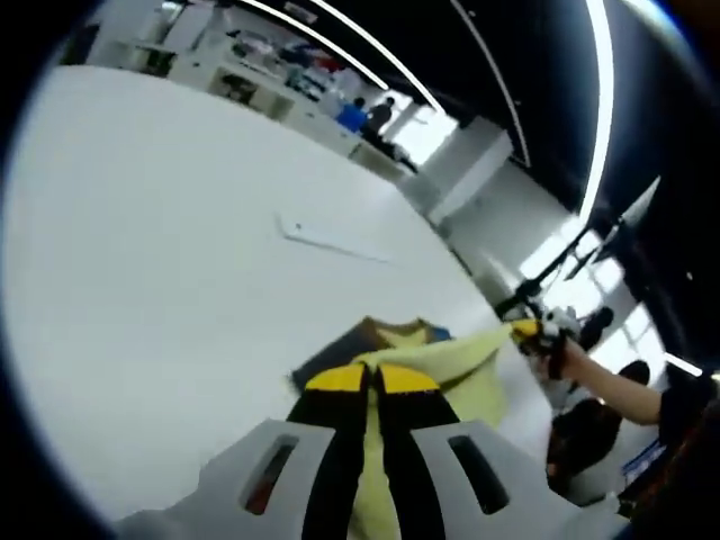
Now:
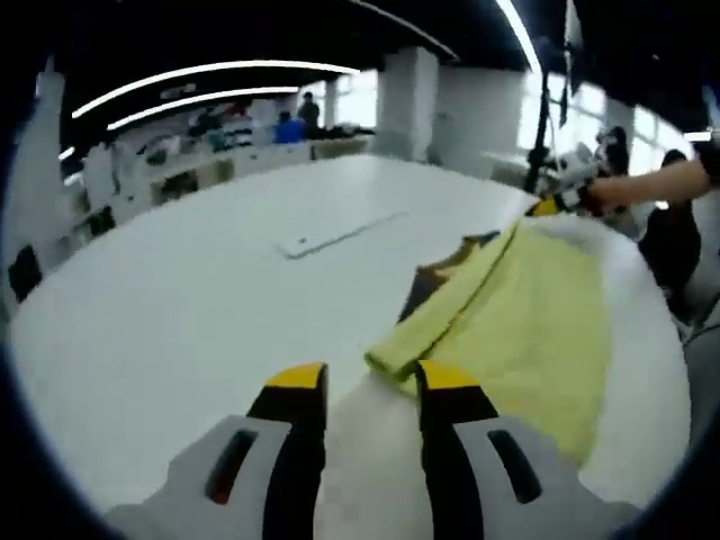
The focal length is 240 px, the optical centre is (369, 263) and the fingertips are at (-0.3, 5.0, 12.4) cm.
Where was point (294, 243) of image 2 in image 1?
[291, 223]
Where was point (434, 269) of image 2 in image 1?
[378, 326]
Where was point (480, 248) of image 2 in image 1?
[428, 336]
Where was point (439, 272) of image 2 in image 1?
[381, 332]
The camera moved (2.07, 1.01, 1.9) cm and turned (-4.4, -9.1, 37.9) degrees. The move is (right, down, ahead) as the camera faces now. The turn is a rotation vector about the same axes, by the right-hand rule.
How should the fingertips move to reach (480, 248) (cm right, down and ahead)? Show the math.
Same point in image 1: (428, 336)
Lens distortion: too large to triangulate
Depth ≈ 28.1 cm
Right of the camera ≈ 14.1 cm
Down from the camera ≈ -2.0 cm
From the fingertips = (right, down, depth) - fingertips = (14.1, -2.0, 28.1) - (-0.3, 5.0, 12.4) = (14.4, -7.0, 15.7) cm
Between the fingers? no
